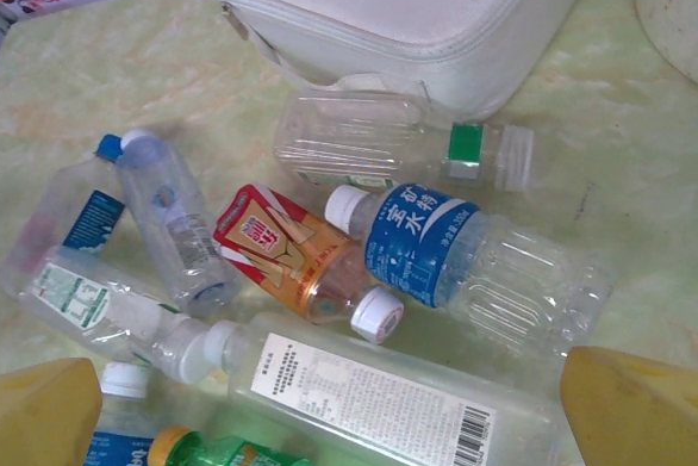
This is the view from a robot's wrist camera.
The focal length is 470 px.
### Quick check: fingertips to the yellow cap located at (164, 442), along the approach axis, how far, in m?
0.122 m or so.

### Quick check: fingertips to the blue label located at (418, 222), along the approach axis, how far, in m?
0.154 m or so.

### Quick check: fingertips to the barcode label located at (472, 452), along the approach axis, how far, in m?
0.069 m or so.

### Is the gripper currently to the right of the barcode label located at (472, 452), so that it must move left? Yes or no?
No

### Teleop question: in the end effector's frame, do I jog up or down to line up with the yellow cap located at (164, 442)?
To aim directly at the yellow cap located at (164, 442), the end effector must shift, in its own frame, down.

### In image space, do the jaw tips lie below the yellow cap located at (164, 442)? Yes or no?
No.

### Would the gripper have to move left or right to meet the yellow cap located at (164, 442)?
left

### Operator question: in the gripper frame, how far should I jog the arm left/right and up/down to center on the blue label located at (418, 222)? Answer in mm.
It's 52 mm to the right and 48 mm down in the gripper's frame.

